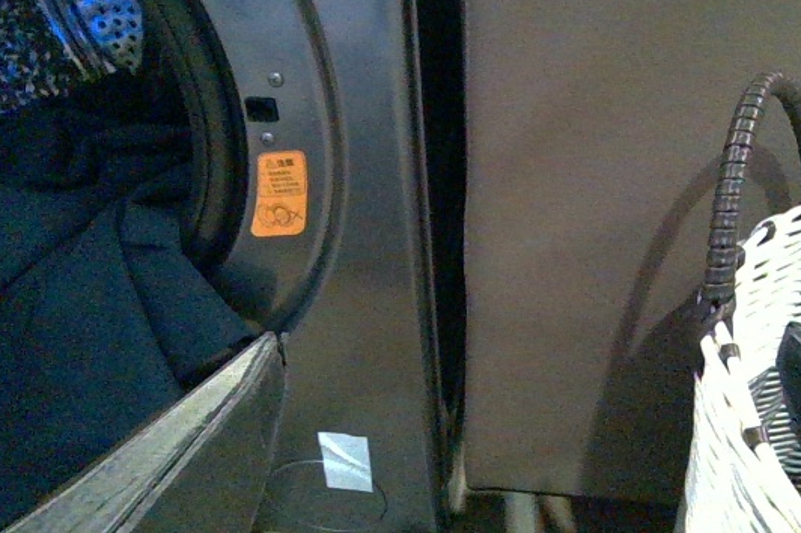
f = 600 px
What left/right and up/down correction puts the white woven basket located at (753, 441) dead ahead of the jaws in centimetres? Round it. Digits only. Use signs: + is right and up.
8, -9
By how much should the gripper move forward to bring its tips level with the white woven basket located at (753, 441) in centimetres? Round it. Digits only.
5
